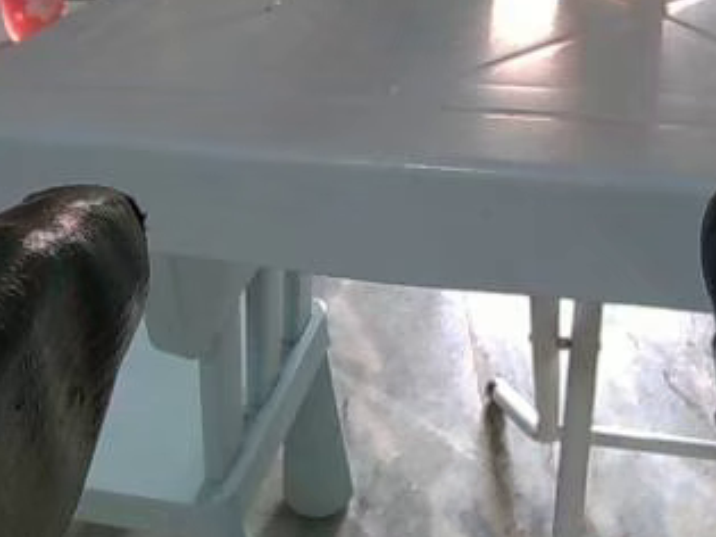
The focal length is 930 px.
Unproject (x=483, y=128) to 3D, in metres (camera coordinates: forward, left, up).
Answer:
(0.266, -0.036, 0.041)

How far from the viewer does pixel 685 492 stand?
42.10 inches

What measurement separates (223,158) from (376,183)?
1.82 inches

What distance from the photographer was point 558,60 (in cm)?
30.8

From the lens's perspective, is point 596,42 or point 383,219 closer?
point 383,219

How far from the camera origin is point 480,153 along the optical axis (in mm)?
253

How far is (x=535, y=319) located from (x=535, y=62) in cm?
82.1

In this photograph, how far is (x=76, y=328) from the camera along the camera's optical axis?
3.30 inches

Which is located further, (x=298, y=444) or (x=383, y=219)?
(x=298, y=444)

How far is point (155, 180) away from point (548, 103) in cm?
12.1

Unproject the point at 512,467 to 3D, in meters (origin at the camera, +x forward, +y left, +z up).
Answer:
(1.142, -0.187, -0.240)

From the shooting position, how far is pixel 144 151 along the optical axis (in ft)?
0.899

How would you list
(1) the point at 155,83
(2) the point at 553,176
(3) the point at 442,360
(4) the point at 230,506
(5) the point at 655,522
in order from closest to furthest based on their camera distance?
(2) the point at 553,176
(1) the point at 155,83
(4) the point at 230,506
(5) the point at 655,522
(3) the point at 442,360

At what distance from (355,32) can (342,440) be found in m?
0.797

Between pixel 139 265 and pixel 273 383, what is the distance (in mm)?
731

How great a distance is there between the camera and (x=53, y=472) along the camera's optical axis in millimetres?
80

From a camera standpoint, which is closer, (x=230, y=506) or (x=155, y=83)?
(x=155, y=83)

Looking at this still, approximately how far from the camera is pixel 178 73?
32.5cm

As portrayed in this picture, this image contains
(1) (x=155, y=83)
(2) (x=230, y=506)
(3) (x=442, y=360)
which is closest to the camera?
(1) (x=155, y=83)

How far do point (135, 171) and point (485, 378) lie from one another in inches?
40.50

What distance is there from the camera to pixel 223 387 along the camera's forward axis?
0.719m

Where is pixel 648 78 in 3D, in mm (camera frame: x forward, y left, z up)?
(288, -92, 60)

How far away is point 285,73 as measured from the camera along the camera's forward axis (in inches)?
12.50
